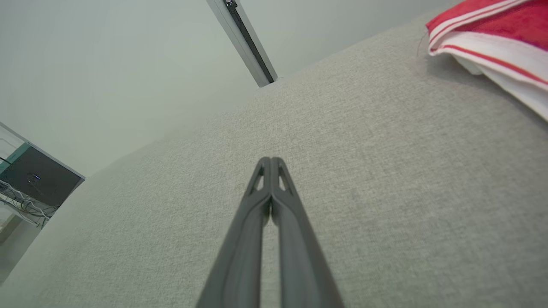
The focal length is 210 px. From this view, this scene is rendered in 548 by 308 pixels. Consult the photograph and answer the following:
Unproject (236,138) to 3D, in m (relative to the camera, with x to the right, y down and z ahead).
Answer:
(-0.048, -0.018, 0.281)

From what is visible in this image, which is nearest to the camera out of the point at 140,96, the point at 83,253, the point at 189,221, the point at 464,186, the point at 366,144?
the point at 464,186

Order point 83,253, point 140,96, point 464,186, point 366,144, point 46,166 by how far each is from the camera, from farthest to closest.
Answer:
point 46,166, point 140,96, point 83,253, point 366,144, point 464,186

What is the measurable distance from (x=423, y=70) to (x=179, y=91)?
69.0cm

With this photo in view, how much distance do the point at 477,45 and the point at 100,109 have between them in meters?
0.964

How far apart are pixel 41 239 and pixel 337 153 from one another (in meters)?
0.620

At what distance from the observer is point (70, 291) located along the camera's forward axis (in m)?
0.228

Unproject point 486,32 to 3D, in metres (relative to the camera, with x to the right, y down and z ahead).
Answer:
(0.166, -0.092, 0.153)

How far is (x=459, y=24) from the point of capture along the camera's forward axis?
0.162 m

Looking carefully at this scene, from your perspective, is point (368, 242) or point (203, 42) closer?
point (368, 242)

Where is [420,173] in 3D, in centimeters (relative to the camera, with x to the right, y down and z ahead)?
(9.9, 1.5, 13.9)

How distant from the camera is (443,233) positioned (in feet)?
0.372

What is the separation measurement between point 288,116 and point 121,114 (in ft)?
2.469

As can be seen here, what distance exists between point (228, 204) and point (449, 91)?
218 millimetres

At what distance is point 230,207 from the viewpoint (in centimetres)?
19.8

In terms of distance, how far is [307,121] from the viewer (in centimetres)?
23.3

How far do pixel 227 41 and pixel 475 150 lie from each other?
63.2 cm

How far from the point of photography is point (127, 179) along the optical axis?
15.19 inches

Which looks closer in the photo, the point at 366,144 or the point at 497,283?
the point at 497,283

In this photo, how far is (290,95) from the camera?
0.989 ft

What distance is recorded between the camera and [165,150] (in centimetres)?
39.1

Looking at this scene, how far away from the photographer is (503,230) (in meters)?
0.102
